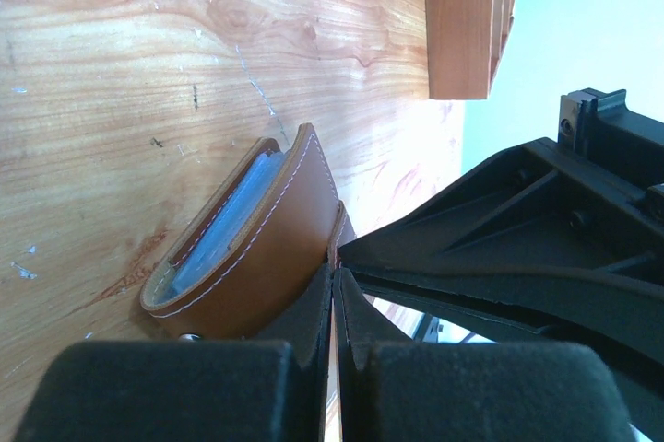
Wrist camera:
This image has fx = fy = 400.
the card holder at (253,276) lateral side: left
